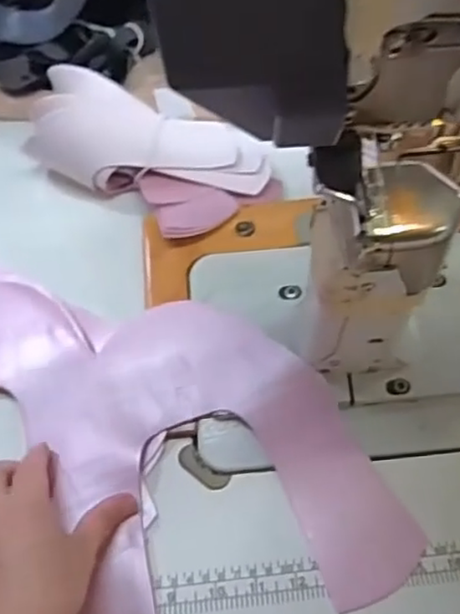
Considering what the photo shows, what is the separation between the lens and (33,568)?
371 mm

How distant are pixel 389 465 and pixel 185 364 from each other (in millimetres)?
165

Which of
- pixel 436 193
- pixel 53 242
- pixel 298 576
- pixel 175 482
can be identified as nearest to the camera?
pixel 436 193

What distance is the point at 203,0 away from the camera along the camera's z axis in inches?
7.46

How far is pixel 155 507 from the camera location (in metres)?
0.447

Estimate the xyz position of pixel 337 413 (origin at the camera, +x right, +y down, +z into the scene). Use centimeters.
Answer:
(7.5, 7.5, 45.8)

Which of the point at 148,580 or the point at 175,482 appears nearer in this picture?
the point at 148,580

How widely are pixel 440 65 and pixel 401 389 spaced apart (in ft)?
0.944

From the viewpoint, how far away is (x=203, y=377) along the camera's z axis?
48.5 centimetres

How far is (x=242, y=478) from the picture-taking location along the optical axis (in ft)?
1.494

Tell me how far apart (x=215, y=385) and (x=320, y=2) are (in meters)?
0.328

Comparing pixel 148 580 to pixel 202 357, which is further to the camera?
pixel 202 357

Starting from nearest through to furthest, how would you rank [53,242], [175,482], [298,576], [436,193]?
[436,193] → [298,576] → [175,482] → [53,242]

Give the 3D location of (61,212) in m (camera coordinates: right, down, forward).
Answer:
(-0.148, -0.082, 0.610)

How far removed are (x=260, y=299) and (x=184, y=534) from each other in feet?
0.592

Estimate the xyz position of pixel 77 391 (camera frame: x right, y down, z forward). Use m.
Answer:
(-0.109, 0.062, 0.489)

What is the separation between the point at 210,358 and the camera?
0.491 metres

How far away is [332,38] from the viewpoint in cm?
19.6

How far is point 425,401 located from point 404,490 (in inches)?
2.60

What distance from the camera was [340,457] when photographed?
0.447 metres

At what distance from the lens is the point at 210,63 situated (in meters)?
0.211

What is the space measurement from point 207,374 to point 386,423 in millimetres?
134

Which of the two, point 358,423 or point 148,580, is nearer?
point 148,580
